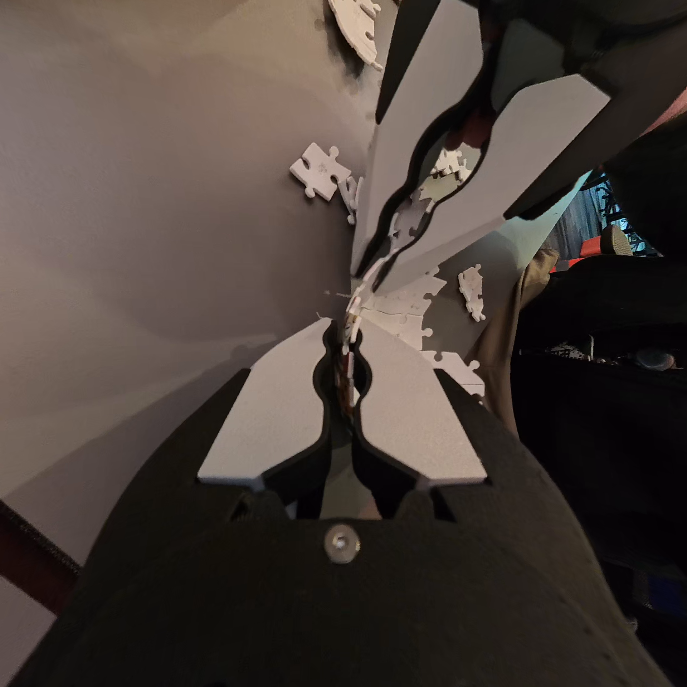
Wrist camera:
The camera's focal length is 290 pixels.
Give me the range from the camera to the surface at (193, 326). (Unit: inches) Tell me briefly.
It's roughly 4.6 inches from the lens.

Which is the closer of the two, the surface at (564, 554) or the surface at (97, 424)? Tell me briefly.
The nearer one is the surface at (564, 554).

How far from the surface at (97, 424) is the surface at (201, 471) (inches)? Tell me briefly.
About 2.4 inches, straight-line.

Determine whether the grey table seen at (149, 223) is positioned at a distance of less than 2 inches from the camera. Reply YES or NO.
NO

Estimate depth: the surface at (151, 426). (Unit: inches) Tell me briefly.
4.2 inches, roughly.

